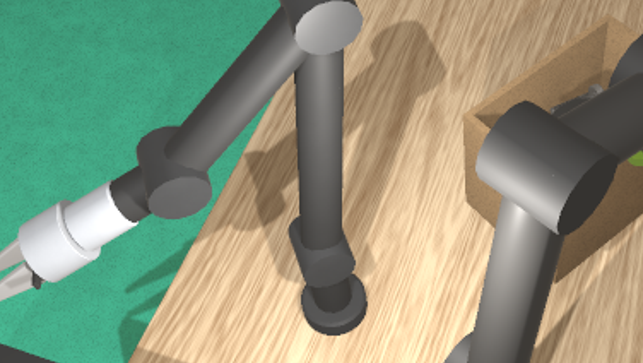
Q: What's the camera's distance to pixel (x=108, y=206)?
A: 1.16 metres
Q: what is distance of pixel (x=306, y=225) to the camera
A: 1.32 metres
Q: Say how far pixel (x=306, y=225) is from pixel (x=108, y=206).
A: 0.28 metres
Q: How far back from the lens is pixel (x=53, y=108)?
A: 2.82 metres
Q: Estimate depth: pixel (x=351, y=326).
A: 1.49 metres
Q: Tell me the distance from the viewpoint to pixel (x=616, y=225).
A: 1.51 metres
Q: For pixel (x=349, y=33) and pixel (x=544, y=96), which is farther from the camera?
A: Pixel (x=544, y=96)
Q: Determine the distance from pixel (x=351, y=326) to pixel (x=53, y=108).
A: 1.60 metres
